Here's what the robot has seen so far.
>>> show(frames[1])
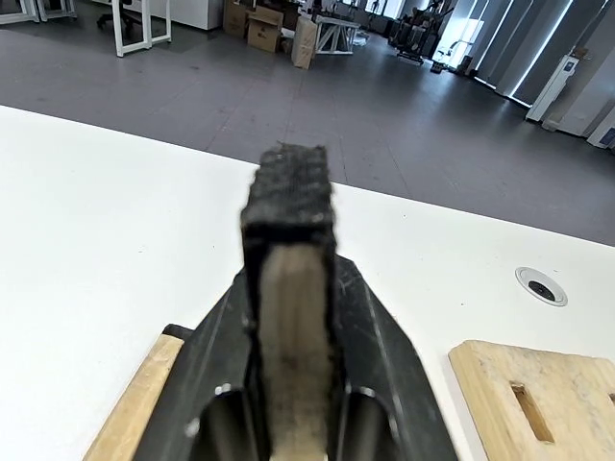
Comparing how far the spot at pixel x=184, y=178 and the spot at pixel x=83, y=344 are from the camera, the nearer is the spot at pixel x=83, y=344.
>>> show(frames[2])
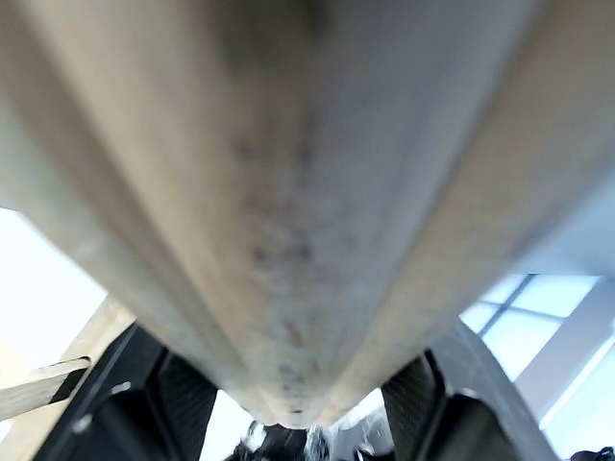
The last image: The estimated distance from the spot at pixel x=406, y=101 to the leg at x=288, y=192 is 15 mm.
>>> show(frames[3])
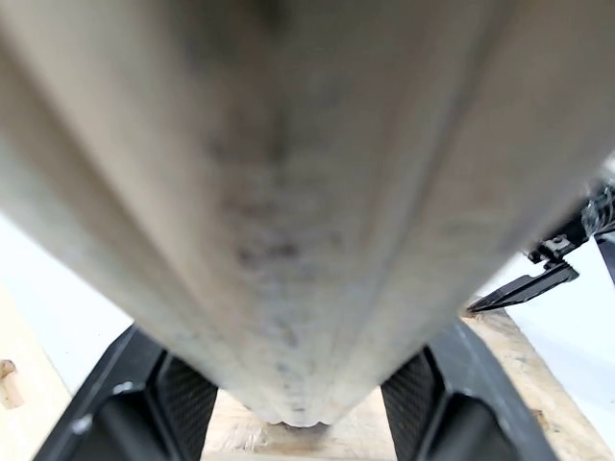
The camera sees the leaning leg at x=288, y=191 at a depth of 31 mm.
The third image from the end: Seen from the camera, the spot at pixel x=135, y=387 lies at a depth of 158 mm.
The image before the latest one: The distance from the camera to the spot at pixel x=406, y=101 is 29 mm.
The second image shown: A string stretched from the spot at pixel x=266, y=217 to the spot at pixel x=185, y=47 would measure 18 mm.
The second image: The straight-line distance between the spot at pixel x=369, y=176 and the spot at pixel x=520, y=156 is 17 mm.
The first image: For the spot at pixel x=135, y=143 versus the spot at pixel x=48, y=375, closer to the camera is the spot at pixel x=48, y=375.
